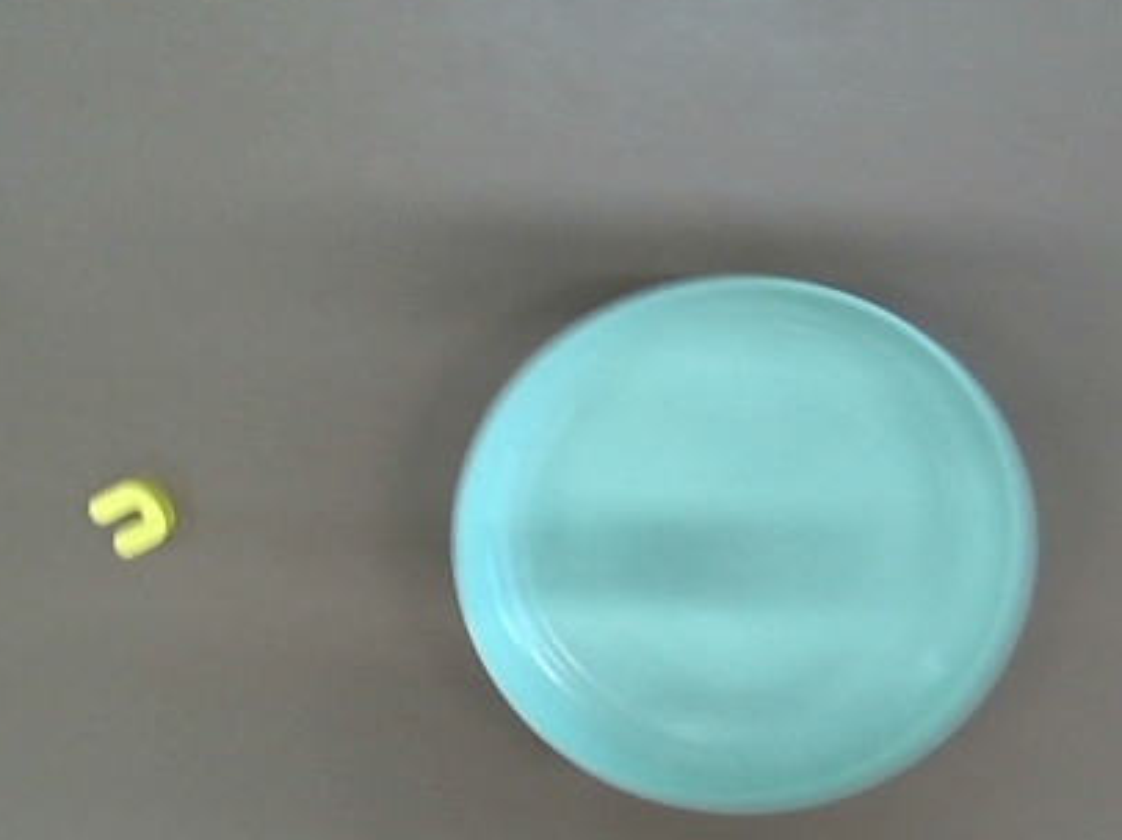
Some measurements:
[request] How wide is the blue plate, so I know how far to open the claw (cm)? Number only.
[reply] 20.0
